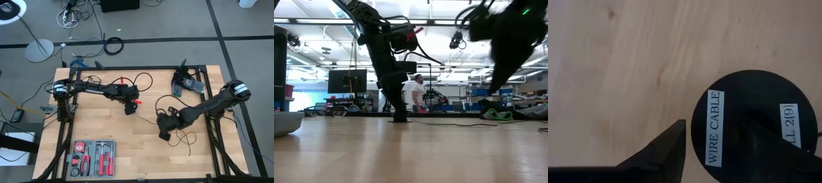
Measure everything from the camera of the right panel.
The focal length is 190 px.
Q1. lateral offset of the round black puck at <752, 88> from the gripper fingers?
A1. right by 22 mm

